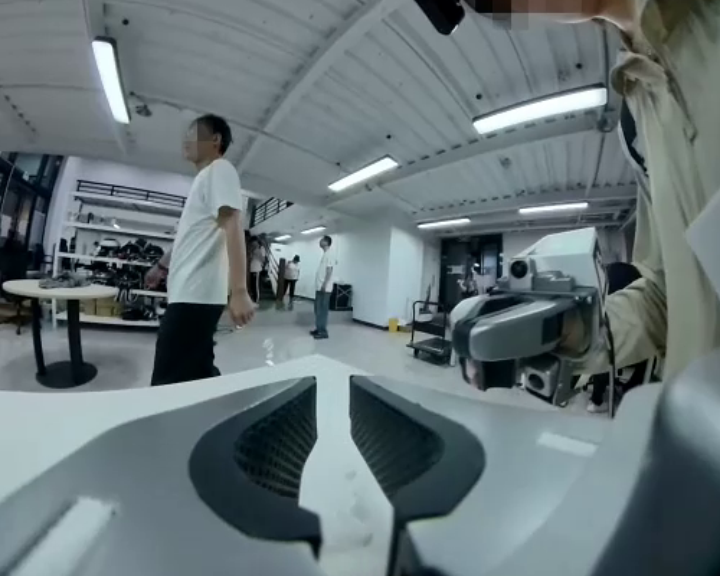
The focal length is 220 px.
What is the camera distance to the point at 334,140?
220.8cm

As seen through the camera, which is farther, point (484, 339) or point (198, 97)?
point (198, 97)

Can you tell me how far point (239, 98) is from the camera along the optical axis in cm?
146.0

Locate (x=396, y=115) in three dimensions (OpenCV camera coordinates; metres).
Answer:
(0.391, -1.672, 1.781)

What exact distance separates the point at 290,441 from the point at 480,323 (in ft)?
0.41

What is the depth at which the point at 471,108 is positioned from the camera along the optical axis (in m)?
1.54

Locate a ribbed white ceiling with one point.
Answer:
[310,12]

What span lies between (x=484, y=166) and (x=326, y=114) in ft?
6.66

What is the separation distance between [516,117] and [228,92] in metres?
2.50

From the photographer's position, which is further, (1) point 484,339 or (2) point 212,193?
(2) point 212,193

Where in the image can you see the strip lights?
(108,74)

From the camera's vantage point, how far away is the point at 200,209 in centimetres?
72.8

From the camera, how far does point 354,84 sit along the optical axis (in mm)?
1408

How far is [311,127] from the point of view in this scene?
1.97m

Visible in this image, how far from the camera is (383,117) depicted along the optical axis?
1814 millimetres

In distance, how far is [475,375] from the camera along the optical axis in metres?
0.18

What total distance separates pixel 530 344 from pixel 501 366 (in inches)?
2.15

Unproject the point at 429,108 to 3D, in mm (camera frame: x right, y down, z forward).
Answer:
(683, -1649, 1636)
